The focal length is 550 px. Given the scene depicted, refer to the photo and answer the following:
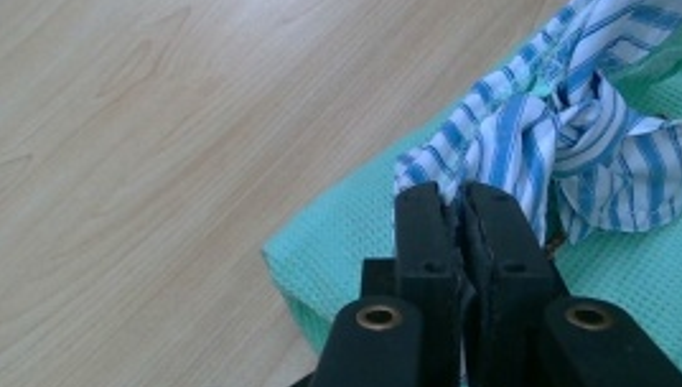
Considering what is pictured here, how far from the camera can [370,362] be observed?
0.063m

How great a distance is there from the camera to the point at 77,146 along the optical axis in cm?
25.2

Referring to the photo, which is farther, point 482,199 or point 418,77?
point 418,77

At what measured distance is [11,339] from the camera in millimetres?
215

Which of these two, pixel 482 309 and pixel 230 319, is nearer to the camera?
pixel 482 309

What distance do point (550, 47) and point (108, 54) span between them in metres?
0.218

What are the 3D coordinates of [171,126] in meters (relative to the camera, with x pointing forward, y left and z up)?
(0.246, 0.072, 0.029)

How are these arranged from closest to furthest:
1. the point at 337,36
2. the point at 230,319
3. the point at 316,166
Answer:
1. the point at 230,319
2. the point at 316,166
3. the point at 337,36

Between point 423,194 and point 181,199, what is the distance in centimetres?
15.1

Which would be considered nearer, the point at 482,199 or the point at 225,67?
the point at 482,199

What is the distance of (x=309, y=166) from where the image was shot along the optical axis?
0.726ft

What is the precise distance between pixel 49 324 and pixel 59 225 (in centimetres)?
4.1

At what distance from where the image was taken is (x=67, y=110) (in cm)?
26.3

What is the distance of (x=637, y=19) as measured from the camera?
12.2 cm

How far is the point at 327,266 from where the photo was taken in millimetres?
181

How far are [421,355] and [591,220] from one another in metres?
0.121

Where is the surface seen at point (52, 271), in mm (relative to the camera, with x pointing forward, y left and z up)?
(225, 111, -30)

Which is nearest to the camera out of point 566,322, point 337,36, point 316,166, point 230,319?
point 566,322

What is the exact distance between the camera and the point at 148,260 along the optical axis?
0.714 feet

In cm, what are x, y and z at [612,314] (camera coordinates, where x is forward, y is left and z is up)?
(6.7, -3.5, -1.5)

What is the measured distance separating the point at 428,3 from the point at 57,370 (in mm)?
208

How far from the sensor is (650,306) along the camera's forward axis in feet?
0.546

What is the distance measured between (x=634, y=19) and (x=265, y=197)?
143 mm
